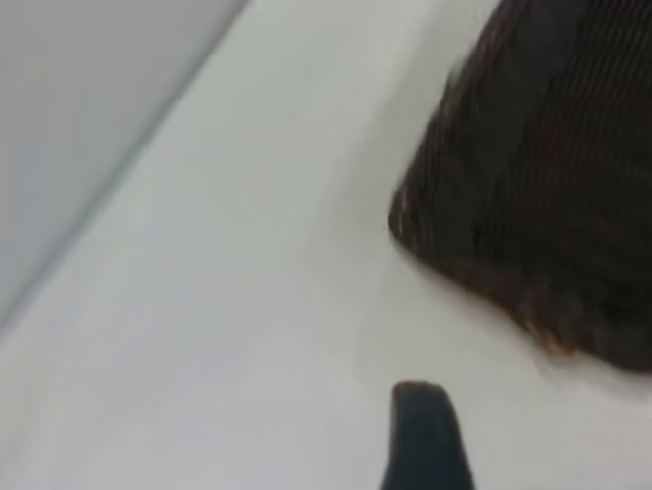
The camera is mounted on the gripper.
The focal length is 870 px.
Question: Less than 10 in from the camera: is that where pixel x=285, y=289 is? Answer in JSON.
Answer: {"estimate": false}

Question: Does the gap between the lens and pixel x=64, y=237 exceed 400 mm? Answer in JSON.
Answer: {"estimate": true}

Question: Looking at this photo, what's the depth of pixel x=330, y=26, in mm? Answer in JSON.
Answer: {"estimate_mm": 752}

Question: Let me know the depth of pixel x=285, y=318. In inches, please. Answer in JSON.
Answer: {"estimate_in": 27.7}

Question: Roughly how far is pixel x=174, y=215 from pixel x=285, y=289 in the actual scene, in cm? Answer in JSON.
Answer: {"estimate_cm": 12.9}

